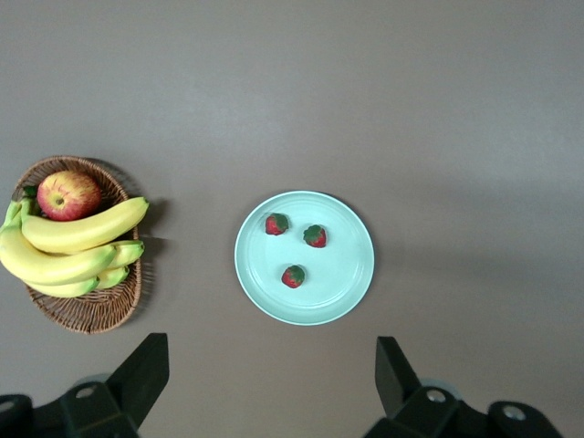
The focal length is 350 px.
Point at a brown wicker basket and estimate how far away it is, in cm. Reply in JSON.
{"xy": [96, 315], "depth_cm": 57.4}
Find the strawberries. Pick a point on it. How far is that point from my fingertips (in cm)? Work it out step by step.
Where the fingertips would meet: pixel (272, 356), depth ≈ 16.4 cm
Strawberries: pixel (276, 224), depth ≈ 48.8 cm
Forward = object depth - fingertip depth = 48.8 - 16.4 = 32.4 cm
Right of the fingertips ≈ -1.4 cm
Down from the fingertips ≈ -6.0 cm
Total distance = sqrt(forward^2 + right^2 + down^2) = sqrt(32.4^2 + (-1.4)^2 + (-6.0)^2) = 33.0 cm
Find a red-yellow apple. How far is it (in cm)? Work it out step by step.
Position in the image: (67, 194)
Edge pixels: (63, 171), (74, 219)
Size in pixels = sqrt((74 - 63)^2 + (219 - 171)^2) = 49 px
Physical size ≈ 6.7 cm
Distance from the camera = focal length * physical size / size in pixels = 350 * 6.7 / 49 = 47.9 cm
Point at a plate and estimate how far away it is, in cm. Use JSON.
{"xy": [342, 278], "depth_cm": 52.2}
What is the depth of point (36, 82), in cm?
52.3
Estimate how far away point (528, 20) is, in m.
0.432
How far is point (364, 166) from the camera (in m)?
0.491
